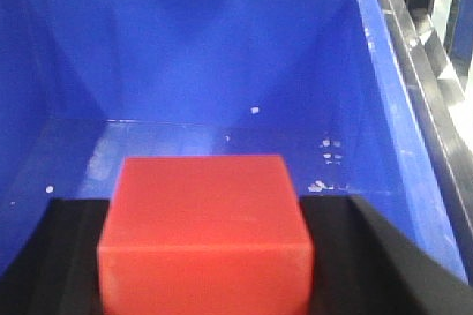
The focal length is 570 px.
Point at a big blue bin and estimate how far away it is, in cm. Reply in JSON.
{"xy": [62, 76], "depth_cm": 61.8}
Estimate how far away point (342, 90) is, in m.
0.556
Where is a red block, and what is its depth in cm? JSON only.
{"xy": [207, 249], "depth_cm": 9.2}
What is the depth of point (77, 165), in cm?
57.3
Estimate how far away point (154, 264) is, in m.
0.092
